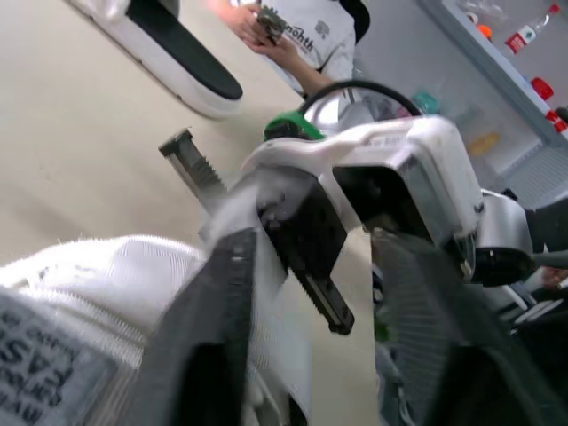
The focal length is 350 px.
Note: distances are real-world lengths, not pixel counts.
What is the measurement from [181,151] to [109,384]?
94 mm

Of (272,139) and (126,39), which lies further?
(126,39)

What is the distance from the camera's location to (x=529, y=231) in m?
0.289

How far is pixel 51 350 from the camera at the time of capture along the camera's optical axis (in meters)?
0.076

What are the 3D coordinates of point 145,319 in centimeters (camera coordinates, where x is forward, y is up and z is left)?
(9.3, -2.8, 3.7)

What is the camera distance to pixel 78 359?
78 millimetres

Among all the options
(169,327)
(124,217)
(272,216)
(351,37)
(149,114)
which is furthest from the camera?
(351,37)

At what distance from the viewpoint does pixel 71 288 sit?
3.44 inches

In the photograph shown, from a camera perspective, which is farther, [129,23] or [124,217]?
[129,23]

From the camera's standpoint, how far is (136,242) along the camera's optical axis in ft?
0.364

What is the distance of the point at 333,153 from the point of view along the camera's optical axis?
0.145m

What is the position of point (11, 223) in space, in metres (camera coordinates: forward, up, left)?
(0.144, -0.004, 0.115)

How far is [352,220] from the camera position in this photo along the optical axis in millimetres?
149

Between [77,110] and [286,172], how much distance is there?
14.8 centimetres

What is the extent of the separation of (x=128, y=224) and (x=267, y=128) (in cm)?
8.9

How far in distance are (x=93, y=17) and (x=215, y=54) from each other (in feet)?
0.552

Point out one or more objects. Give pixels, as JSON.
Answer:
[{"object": "white strap", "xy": [266, 294]}]

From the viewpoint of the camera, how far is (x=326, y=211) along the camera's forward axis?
142mm
